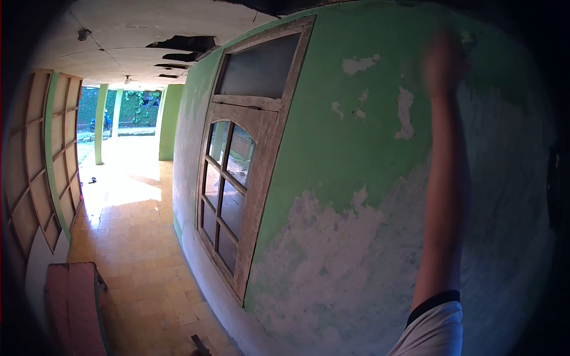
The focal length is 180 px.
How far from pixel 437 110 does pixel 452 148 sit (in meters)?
0.063

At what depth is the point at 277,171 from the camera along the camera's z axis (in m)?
0.596

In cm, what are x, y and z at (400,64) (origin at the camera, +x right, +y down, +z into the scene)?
(26.2, -27.4, 27.4)

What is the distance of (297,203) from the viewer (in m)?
0.540

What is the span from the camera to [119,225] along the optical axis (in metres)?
1.950

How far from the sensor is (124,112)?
7.391 m

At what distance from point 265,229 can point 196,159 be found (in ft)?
2.986

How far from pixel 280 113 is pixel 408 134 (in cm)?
40.1

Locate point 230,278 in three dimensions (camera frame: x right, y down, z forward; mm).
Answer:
(-325, 567, 994)

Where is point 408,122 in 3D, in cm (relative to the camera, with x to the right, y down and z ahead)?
(25.6, -13.3, 29.2)

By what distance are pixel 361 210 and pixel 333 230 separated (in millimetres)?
100

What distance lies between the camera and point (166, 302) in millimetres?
1349

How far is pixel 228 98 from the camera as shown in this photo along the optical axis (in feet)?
2.770

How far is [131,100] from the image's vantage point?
24.341 ft

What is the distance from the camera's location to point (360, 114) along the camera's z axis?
37.2cm

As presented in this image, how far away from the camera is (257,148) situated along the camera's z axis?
0.677m
